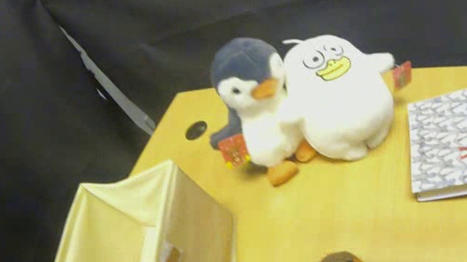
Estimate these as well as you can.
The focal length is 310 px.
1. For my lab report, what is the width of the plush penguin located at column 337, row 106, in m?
0.144
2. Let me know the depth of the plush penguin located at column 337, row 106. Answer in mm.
385
